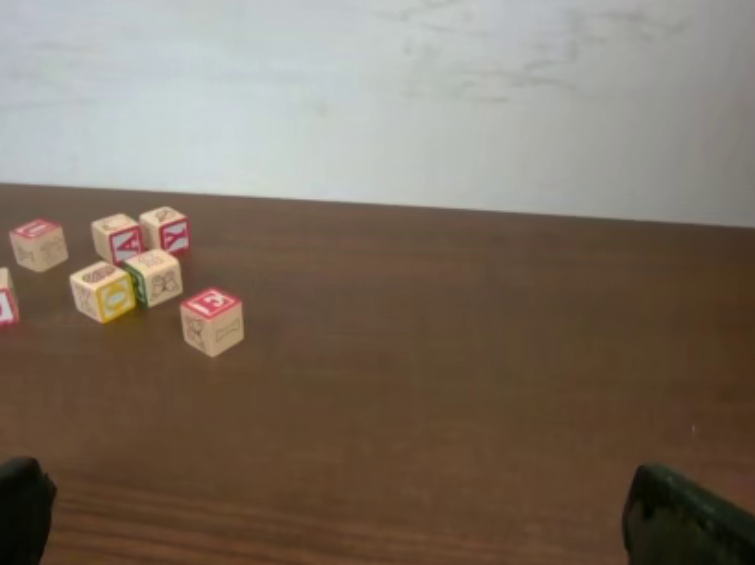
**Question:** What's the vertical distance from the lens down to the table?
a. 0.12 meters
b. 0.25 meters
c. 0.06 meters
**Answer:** b. 0.25 meters

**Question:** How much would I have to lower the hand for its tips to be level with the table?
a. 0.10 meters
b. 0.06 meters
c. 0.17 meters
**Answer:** c. 0.17 meters

